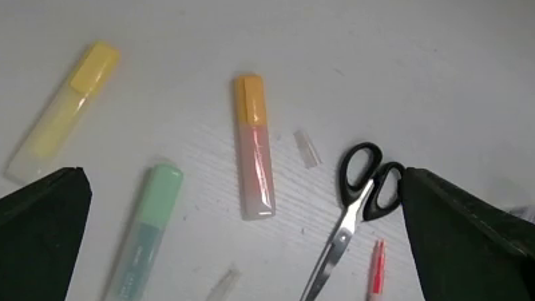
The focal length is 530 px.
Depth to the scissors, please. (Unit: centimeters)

Roughly 44.1 centimetres

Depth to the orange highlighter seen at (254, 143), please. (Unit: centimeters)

Roughly 42.0 centimetres

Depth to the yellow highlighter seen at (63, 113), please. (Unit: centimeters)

Roughly 37.8 centimetres

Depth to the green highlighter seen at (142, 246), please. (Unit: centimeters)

Roughly 37.1 centimetres

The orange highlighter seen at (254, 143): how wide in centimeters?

Roughly 2.7 centimetres

